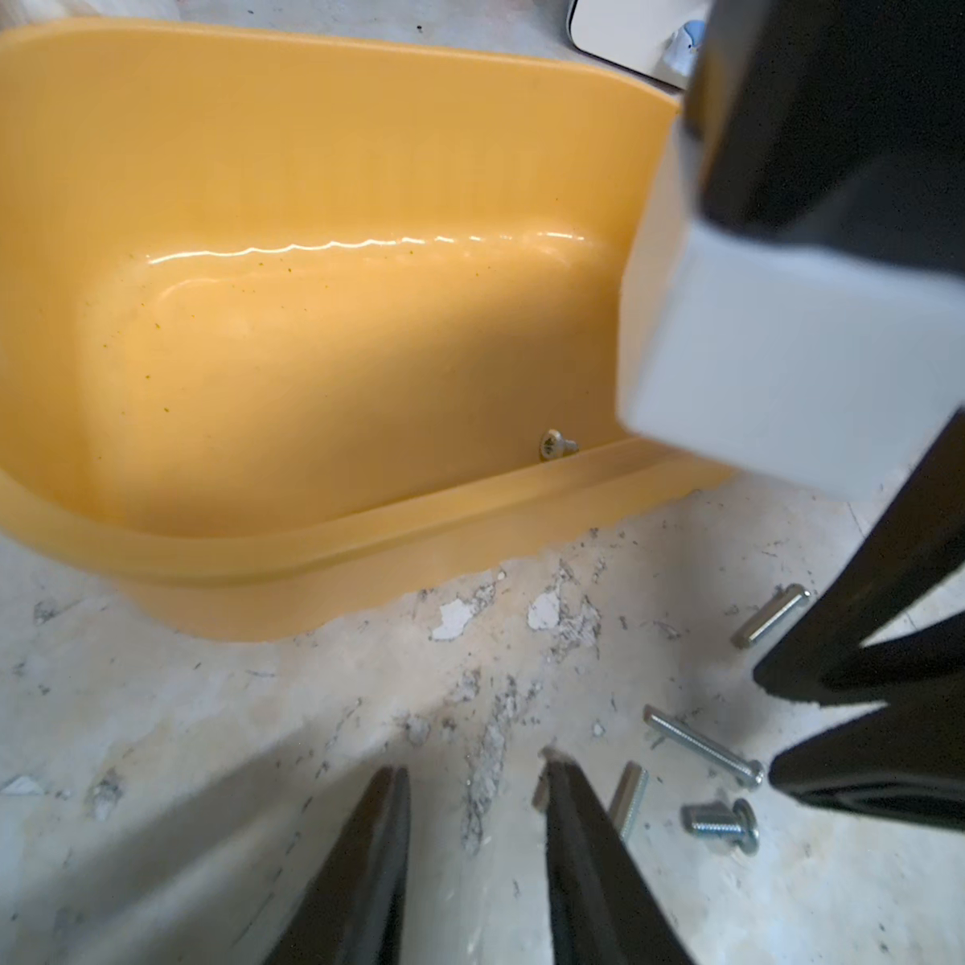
the screw near <712, 819> side-to-side offset relative to the gripper:
59 mm to the right
the screw near <712, 819> ahead of fingertips along the approach axis:
26 mm
gripper-frame vertical shift to the screw near <712, 819>:
49 mm down
